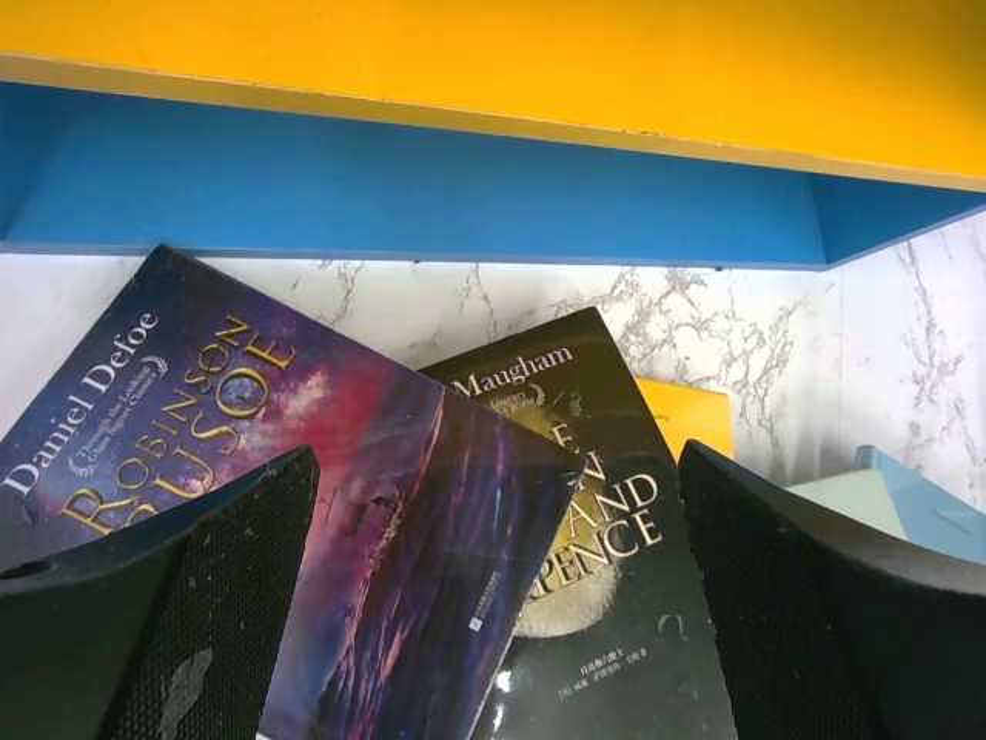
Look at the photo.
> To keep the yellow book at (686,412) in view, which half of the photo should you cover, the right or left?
left
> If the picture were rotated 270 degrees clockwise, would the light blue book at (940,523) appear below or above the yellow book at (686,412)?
above
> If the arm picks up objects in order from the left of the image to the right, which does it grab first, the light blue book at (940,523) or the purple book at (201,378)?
the purple book
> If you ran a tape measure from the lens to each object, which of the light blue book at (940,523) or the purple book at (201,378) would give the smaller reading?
the purple book
